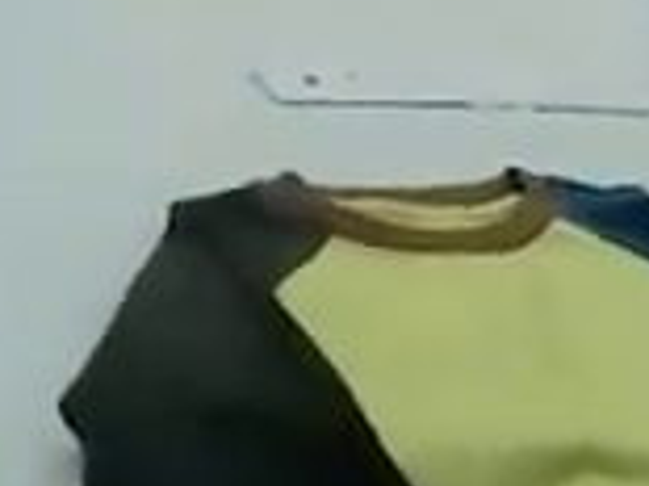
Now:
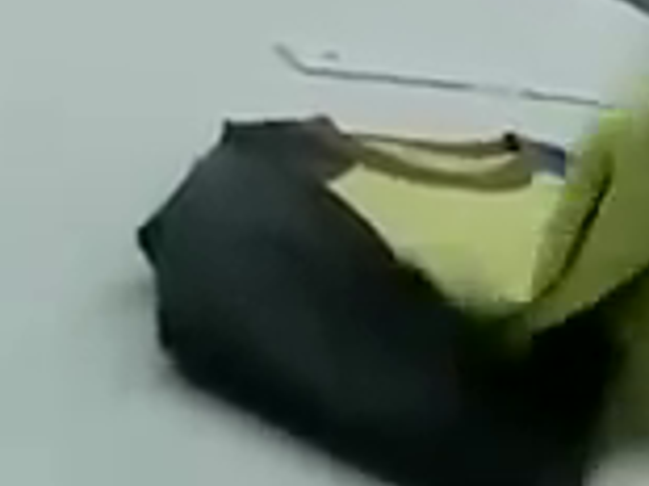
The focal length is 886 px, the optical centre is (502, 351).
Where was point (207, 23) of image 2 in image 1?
[170, 47]
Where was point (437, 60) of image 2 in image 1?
[431, 74]
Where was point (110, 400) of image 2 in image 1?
out of view
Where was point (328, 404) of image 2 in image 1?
out of view
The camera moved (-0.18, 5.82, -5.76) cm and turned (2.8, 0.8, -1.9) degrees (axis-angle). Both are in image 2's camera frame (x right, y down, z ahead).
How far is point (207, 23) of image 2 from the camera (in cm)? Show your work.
Same point in image 1: (170, 47)
Lens distortion: too large to triangulate
Depth by eye ≈ 56.2 cm
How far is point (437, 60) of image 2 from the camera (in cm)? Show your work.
Same point in image 1: (431, 74)
Lens distortion: too large to triangulate
Depth by eye ≈ 63.2 cm
